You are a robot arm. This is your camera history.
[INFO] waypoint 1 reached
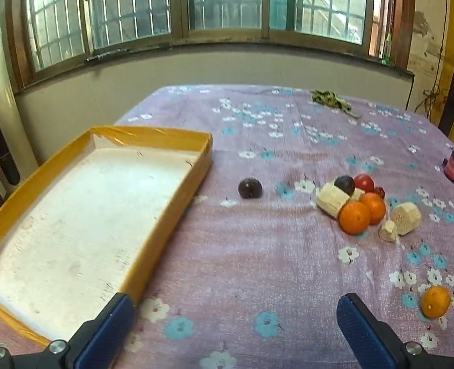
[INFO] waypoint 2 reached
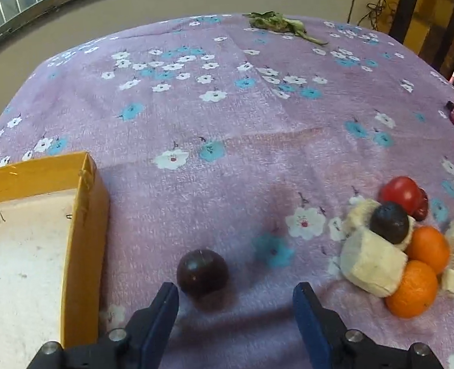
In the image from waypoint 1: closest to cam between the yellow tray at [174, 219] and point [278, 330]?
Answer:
point [278, 330]
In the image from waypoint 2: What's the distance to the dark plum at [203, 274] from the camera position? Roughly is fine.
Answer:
about 116 millimeters
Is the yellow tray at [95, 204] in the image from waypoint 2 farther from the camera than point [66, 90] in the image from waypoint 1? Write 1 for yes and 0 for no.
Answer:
0
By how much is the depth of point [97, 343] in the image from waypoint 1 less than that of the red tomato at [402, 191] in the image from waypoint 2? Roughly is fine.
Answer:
72 millimeters
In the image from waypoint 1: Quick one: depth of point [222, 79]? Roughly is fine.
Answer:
about 1281 millimeters
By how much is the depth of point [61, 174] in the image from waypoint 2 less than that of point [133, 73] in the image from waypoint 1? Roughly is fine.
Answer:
1130 millimeters
